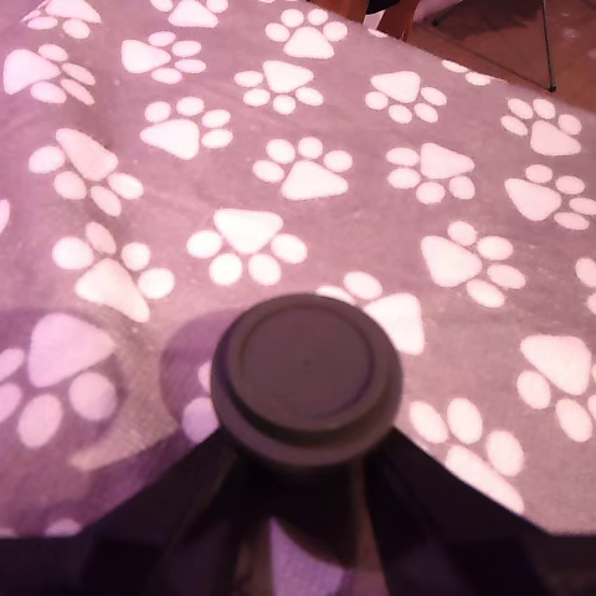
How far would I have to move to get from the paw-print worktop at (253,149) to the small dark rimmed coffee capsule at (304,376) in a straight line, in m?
0.119 m.

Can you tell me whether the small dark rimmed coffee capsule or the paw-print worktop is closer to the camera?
The small dark rimmed coffee capsule.

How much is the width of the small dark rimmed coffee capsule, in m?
0.034 m.

